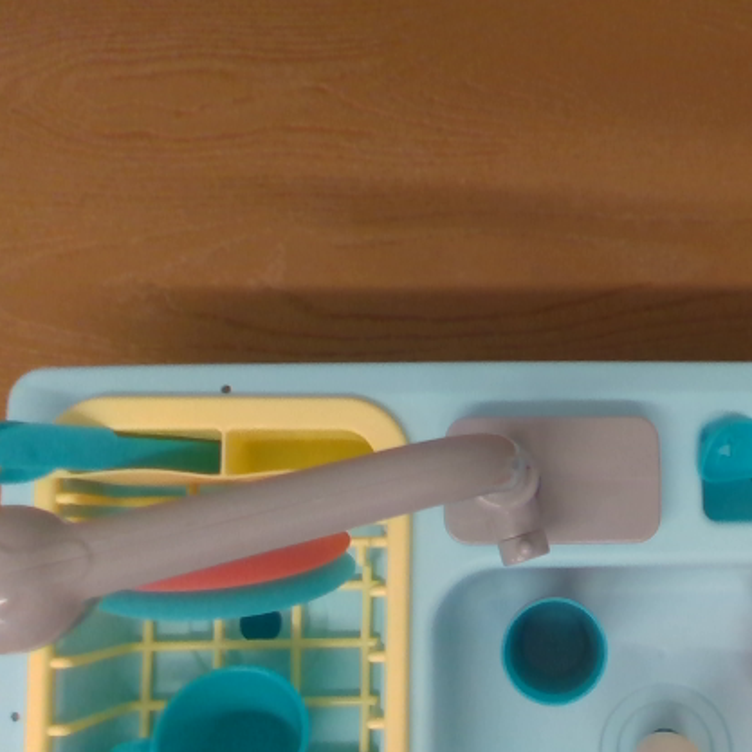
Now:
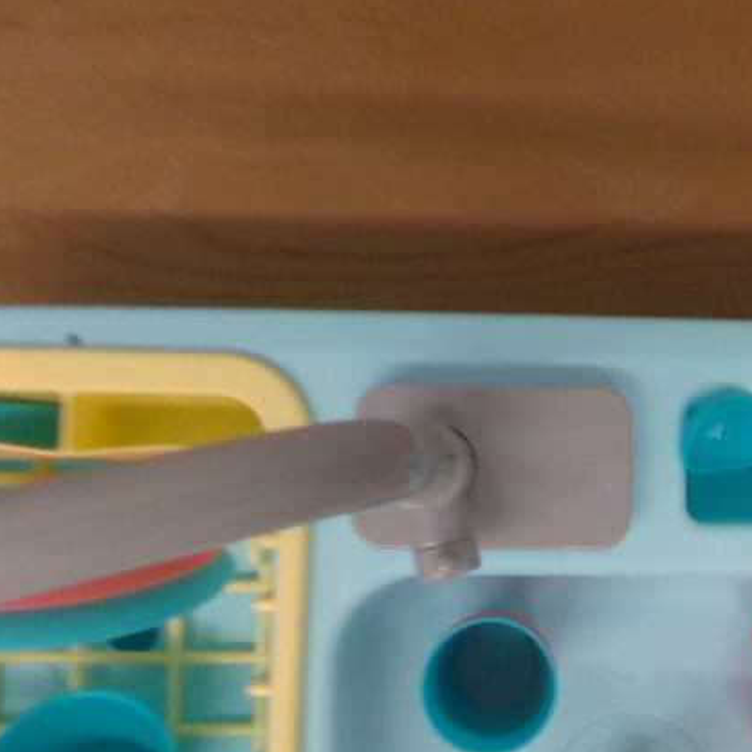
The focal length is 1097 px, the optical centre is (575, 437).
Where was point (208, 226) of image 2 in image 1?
[306, 296]
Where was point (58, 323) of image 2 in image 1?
[214, 377]
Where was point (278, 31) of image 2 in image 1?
[360, 138]
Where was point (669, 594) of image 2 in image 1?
[691, 585]
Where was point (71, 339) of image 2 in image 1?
[224, 389]
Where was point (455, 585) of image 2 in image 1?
[520, 579]
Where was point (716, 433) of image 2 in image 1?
[725, 451]
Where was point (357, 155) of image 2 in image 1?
[426, 236]
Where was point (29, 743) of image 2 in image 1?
[187, 710]
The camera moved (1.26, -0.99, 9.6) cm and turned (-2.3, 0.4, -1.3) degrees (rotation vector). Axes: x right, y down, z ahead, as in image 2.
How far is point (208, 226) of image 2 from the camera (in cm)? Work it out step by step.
Match in image 1: (306, 296)
Lens distortion: small
Corrected for the turn = (306, 296) rotated by (2.3, -0.4, 1.3) degrees = (300, 244)
Disparity in x = 300 - 208 = 92 px
Pixels from centre = 300 - 575 = -275 px
Depth = (focal length * move right - pixels from centre * move ahead) / disparity = (1097 * 1.26 - (-275) * 9.6) / 92 = (1382.22 - (-2640)) / 92 = 4022.22 / 92 = 43.7 cm
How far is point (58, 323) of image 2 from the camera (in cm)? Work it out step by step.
Match in image 1: (214, 377)
Lens distortion: small
Corrected for the turn = (214, 377) rotated by (2.3, -0.4, 1.3) degrees = (206, 324)
Disparity in x = 206 - 58 = 148 px
Pixels from centre = 206 - 575 = -369 px
Depth = (focal length * move right - pixels from centre * move ahead) / disparity = (1097 * 1.26 - (-369) * 9.6) / 148 = (1382.22 - (-3542.4)) / 148 = 4924.62 / 148 = 33.3 cm
